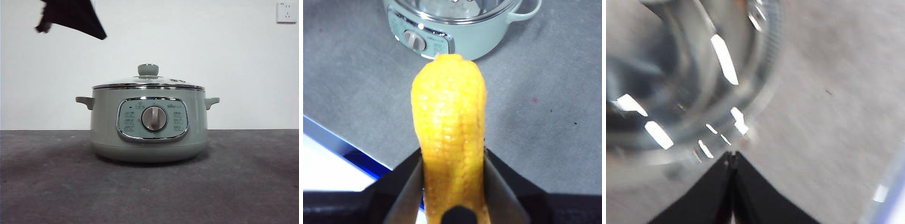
From the fingertips, the distance to the lid near x=629, y=41 comes to 0.241 m.
